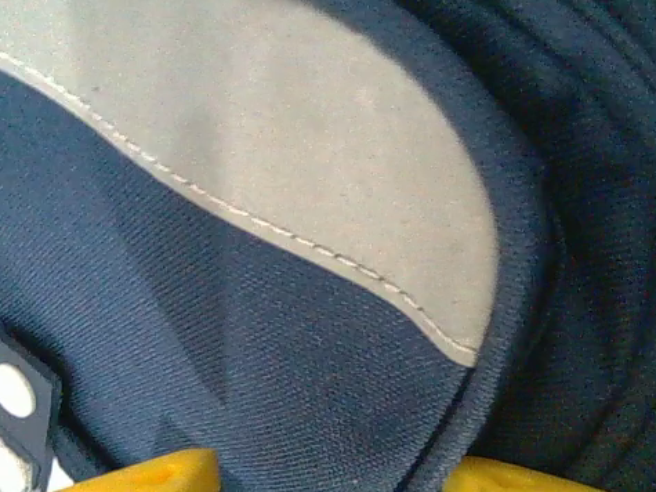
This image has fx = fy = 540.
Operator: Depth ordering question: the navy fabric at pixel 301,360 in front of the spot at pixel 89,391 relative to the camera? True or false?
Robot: True
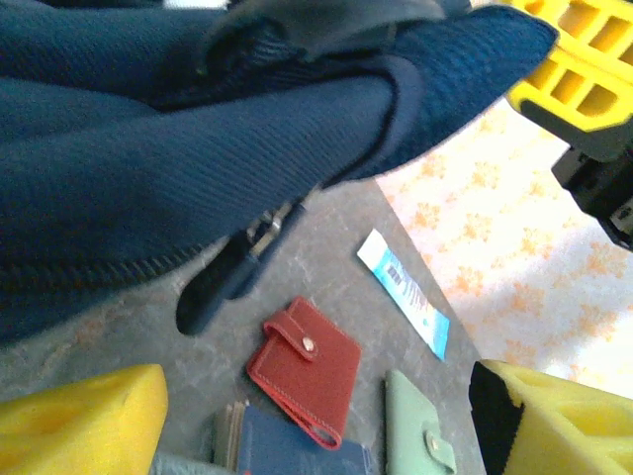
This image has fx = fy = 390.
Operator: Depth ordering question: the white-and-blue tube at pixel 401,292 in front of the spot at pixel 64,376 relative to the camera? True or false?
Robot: False
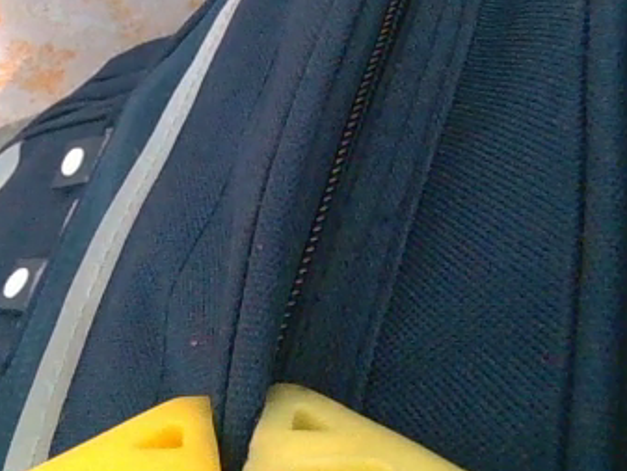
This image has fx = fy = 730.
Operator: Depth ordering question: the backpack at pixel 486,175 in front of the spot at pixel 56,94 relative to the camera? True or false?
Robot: True
